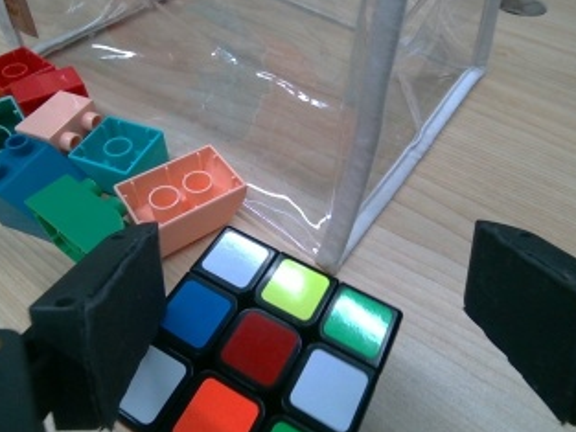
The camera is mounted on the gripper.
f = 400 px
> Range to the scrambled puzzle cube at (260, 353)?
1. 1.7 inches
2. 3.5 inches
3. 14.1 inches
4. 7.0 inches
2. 3.5 inches
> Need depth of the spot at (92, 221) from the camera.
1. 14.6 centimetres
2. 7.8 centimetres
1. 14.6 centimetres
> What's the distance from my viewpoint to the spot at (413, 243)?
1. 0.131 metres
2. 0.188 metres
2. 0.188 metres
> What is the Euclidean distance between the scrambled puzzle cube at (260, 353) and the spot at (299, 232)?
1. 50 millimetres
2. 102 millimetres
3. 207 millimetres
2. 102 millimetres
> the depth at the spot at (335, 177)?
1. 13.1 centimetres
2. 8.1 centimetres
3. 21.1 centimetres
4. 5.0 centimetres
3. 21.1 centimetres
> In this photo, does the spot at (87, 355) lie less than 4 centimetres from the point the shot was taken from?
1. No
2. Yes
1. No
